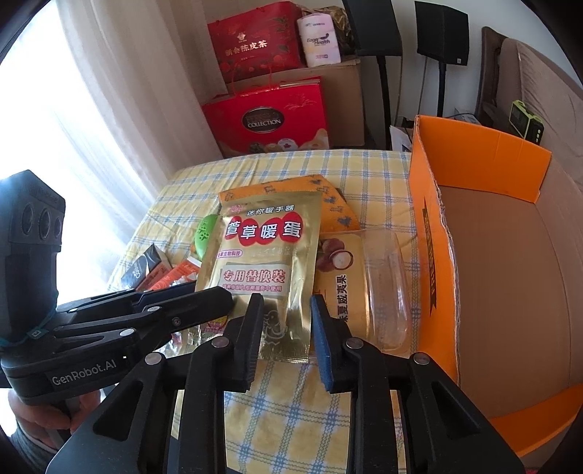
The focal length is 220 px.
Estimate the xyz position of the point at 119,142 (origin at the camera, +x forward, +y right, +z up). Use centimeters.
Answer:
(29.4, -30.1, 18.0)

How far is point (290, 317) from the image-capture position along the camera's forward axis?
117 mm

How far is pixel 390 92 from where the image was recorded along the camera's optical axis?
682mm

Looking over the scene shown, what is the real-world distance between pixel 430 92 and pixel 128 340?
3.428 feet

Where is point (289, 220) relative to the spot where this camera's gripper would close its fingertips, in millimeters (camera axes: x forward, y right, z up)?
(25, 2, 52)

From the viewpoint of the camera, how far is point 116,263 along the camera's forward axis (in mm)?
444

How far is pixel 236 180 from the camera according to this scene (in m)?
0.332

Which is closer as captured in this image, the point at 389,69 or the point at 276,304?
the point at 276,304

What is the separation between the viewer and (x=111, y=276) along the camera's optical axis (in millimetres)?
286

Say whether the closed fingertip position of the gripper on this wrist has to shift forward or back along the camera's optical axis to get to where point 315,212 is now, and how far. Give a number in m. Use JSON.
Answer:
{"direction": "forward", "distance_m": 0.027}

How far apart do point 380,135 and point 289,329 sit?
0.939 m

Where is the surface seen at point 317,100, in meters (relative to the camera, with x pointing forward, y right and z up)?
(0.444, 0.072, 0.327)

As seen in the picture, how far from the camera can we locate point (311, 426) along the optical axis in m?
0.127

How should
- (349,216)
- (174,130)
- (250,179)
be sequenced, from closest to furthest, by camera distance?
1. (349,216)
2. (250,179)
3. (174,130)

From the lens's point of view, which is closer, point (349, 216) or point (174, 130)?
point (349, 216)

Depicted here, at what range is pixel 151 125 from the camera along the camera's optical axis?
36.0cm

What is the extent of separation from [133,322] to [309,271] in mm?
101

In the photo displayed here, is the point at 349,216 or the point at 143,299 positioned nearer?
the point at 143,299

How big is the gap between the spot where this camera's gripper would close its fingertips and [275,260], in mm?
28

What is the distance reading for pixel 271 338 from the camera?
0.114m

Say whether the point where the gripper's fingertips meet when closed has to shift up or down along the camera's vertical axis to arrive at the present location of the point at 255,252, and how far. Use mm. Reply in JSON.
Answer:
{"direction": "up", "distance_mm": 30}

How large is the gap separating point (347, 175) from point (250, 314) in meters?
0.245

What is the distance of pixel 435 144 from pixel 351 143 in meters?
0.461

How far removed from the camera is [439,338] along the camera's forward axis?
0.095 metres

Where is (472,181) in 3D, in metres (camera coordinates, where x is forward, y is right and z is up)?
(0.210, 0.243, 0.079)

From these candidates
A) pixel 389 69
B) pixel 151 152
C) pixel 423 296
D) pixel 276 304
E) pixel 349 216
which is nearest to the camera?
pixel 276 304

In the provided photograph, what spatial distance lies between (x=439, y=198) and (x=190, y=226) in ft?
0.961
